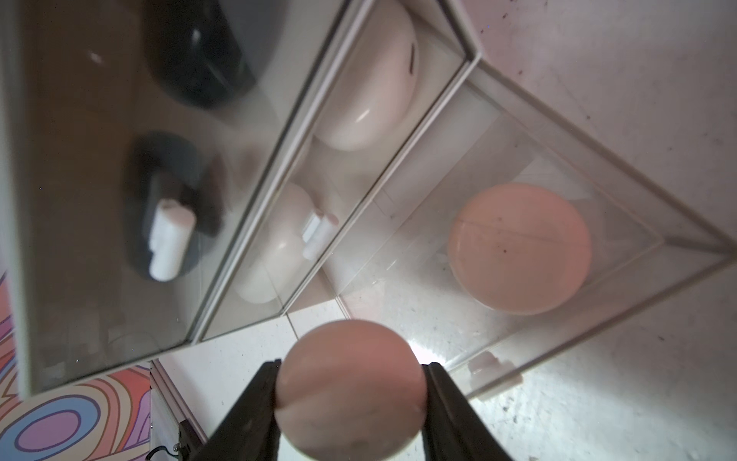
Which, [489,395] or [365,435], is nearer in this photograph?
[365,435]

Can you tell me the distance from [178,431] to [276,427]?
0.51 meters

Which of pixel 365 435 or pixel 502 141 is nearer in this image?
pixel 365 435

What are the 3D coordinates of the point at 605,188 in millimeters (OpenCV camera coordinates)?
(97, -15, 101)

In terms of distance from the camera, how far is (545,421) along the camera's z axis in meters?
0.11

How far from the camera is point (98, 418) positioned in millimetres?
492

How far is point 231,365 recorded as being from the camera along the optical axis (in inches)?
12.11

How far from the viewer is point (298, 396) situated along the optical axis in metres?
0.07

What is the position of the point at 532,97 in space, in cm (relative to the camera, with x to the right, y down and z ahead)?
(7.8, -5.5, 11.4)

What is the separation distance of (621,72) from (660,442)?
0.416ft

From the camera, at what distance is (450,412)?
70 millimetres

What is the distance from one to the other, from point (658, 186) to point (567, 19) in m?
0.07

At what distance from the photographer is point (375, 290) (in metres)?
0.17

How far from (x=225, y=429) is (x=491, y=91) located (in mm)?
159

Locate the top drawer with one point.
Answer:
(80,119)

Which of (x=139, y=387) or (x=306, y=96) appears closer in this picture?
(x=306, y=96)

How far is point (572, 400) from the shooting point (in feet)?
0.35

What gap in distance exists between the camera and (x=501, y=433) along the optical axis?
12.6 cm
